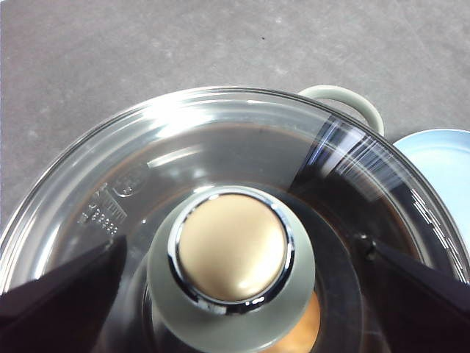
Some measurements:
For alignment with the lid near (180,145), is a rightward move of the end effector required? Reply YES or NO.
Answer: NO.
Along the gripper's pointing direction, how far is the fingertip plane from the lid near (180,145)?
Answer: Approximately 0.099 m.
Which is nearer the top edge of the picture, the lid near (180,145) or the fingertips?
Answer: The lid near (180,145).
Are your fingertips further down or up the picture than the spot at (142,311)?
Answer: Up.
